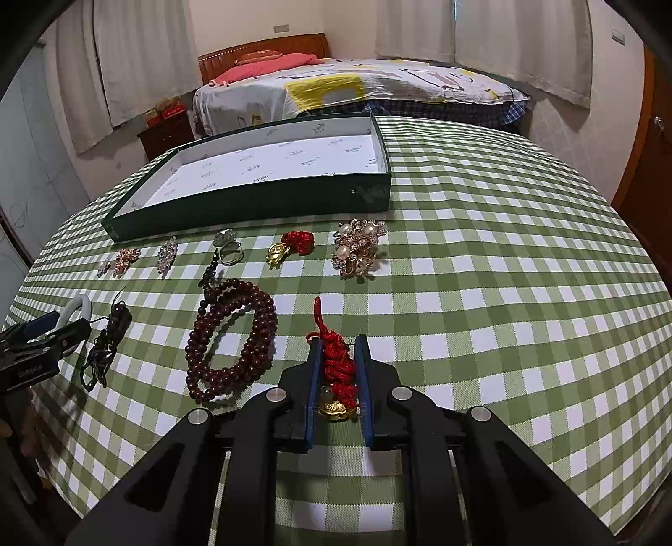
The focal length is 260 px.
When the surface at [477, 105] and the surface at [478, 232] are compared by camera distance, the farther is the surface at [477, 105].
Comparing the surface at [378, 464] and the surface at [470, 243], the smaller distance from the camera belongs to the surface at [378, 464].
The depth at the surface at [553, 214] is 193 mm.
Between the surface at [229, 234] and the surface at [371, 83], the one more in the foreground is the surface at [229, 234].
